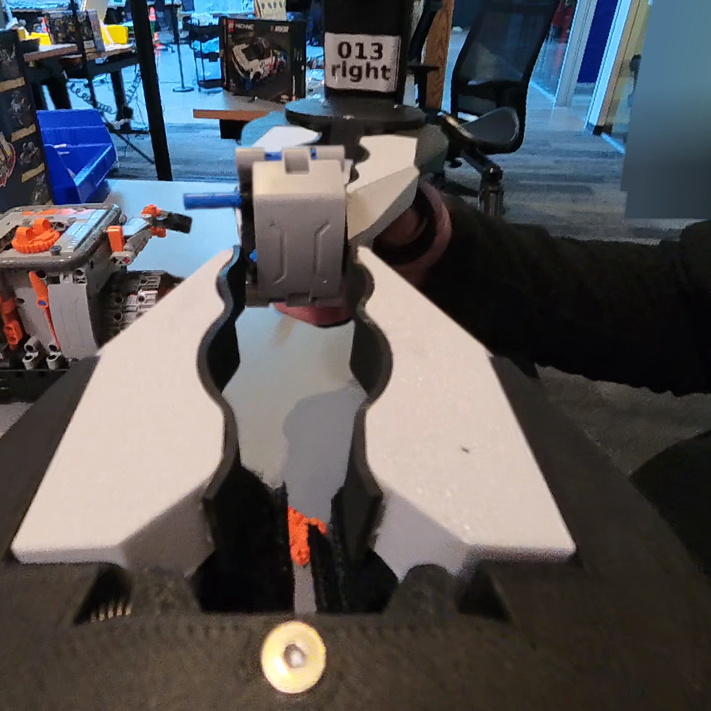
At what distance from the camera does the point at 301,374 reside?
39.1 centimetres

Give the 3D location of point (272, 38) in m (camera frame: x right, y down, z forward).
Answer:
(-0.289, -1.080, 1.594)

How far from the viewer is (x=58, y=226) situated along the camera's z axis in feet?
1.07

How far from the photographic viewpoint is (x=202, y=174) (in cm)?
309.2

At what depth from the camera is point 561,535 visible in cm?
7.0

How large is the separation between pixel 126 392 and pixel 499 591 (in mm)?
61

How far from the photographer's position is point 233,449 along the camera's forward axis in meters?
0.07

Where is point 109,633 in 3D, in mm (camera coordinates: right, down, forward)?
(-25, 27, 52)

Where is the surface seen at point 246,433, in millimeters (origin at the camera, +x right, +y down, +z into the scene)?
(-76, 49, 340)

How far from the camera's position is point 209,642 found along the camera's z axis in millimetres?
52

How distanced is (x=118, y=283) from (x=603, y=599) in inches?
13.57

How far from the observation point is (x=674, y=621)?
6.3 centimetres

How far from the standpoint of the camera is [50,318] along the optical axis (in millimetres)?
302

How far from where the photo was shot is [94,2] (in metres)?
2.69
